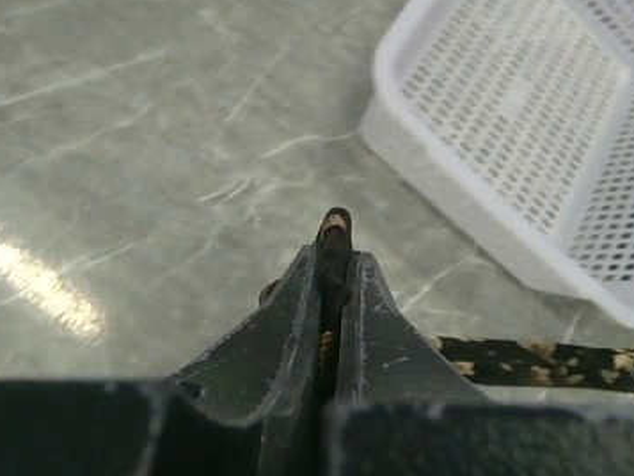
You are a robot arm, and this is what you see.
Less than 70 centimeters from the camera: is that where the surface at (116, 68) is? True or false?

true

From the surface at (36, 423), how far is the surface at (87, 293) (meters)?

0.393

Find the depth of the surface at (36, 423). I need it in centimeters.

3.5

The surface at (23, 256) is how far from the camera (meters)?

0.399

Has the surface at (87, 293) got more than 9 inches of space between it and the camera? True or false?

true

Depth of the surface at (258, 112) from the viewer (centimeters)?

47.7

